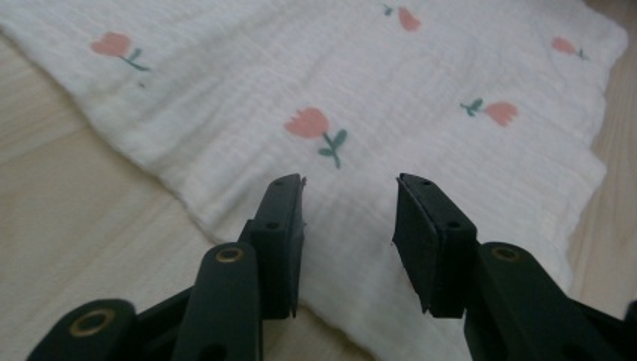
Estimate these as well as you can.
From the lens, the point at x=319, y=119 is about 14.0cm away.
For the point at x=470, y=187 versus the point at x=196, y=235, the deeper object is the point at x=470, y=187.
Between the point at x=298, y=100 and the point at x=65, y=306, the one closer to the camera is the point at x=65, y=306.
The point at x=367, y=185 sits 13.1cm from the camera.
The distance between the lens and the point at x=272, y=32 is 15.7cm.
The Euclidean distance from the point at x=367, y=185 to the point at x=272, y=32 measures 8.9cm.
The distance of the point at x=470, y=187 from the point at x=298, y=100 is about 8.5cm.
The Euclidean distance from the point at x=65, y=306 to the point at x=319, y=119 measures 10.7cm.
